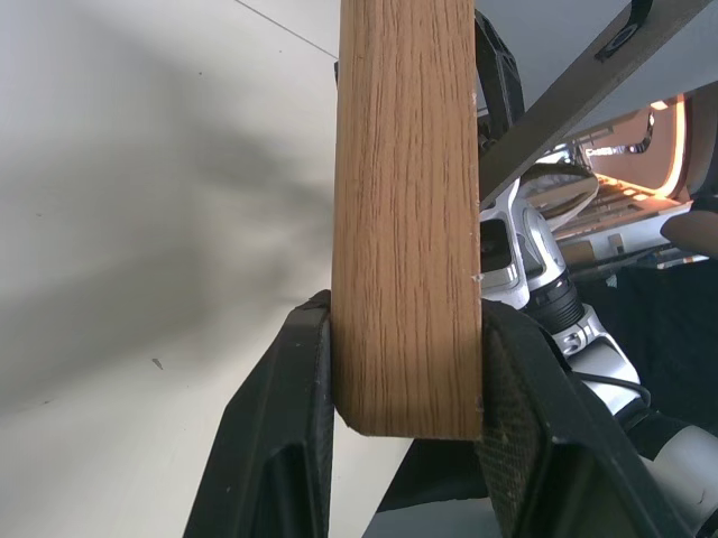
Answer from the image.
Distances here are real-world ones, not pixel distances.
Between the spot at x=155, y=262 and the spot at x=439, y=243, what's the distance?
0.151 m
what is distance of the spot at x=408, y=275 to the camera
0.084 m
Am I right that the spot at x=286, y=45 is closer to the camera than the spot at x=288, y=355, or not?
nope
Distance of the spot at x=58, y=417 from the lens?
0.145 m
